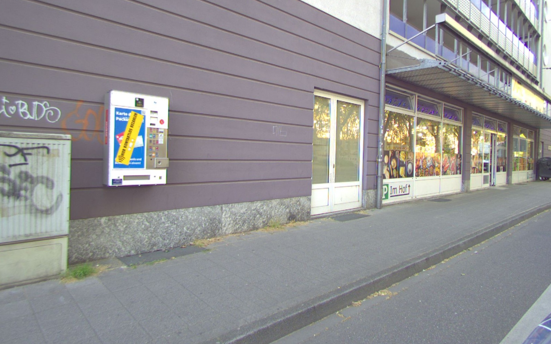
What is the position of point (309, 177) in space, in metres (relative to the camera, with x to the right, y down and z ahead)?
(0.65, 0.09, 6.50)

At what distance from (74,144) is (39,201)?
0.72 m

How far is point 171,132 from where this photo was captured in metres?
4.51

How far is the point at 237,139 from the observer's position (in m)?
5.28

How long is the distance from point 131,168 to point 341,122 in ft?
15.5

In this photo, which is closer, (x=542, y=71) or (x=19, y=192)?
(x=19, y=192)

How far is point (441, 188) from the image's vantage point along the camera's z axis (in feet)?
36.9

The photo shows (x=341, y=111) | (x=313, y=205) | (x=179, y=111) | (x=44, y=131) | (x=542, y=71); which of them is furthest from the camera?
(x=542, y=71)

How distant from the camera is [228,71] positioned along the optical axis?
510 centimetres

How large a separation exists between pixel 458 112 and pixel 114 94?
12441mm

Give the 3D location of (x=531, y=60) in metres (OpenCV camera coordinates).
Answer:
(14.61, -6.13, 19.50)

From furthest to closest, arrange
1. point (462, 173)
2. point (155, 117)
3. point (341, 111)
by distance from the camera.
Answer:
point (462, 173) → point (341, 111) → point (155, 117)

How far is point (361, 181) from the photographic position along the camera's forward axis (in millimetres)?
7939

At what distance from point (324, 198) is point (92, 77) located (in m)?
4.70

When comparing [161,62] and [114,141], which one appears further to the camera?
[161,62]

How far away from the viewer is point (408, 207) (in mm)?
8450

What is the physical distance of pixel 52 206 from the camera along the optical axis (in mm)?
3356

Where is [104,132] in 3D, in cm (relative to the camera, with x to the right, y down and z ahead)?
(-198, -45, 395)

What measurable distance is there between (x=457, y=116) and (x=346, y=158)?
740 cm

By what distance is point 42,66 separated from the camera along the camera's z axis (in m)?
3.48

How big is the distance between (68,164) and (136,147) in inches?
27.4

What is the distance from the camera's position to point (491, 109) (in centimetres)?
1422

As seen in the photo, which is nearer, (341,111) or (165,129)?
(165,129)
